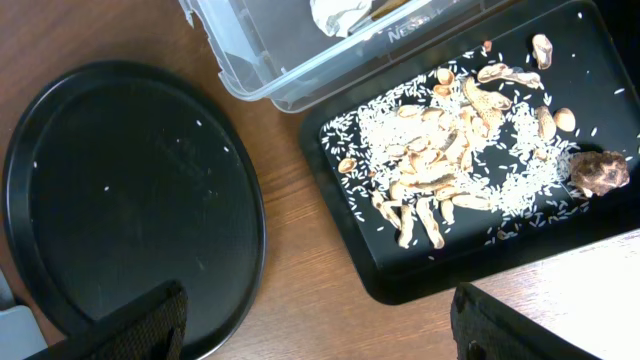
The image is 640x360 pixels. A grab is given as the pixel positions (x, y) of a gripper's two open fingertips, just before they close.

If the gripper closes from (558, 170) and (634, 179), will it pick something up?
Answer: Yes

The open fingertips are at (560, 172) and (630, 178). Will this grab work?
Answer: Yes

